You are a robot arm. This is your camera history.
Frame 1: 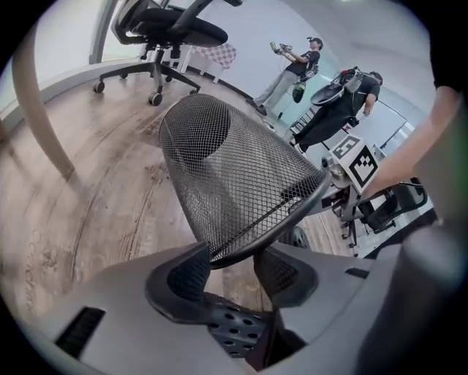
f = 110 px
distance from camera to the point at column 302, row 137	142 centimeters.
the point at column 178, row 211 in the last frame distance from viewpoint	23 centimeters.
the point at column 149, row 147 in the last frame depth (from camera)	27 centimeters.
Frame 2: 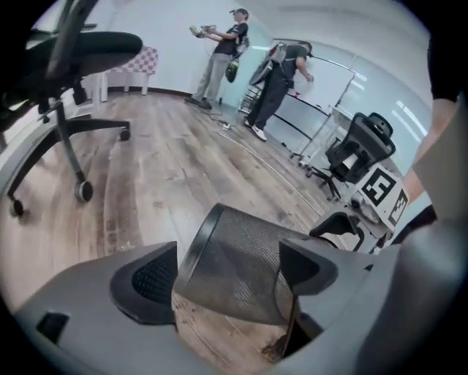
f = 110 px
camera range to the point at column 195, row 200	39 centimeters.
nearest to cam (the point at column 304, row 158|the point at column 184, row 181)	The point at column 184, row 181.
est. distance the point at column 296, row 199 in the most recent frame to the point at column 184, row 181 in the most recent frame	72 centimeters.
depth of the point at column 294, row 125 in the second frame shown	160 centimeters.
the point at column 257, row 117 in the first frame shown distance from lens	135 centimeters.
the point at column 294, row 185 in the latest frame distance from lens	87 centimeters.
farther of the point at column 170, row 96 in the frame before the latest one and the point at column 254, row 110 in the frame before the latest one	The point at column 254, row 110 in the frame before the latest one.
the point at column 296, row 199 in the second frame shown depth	72 centimeters.
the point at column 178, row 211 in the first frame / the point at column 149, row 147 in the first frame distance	22 centimeters.
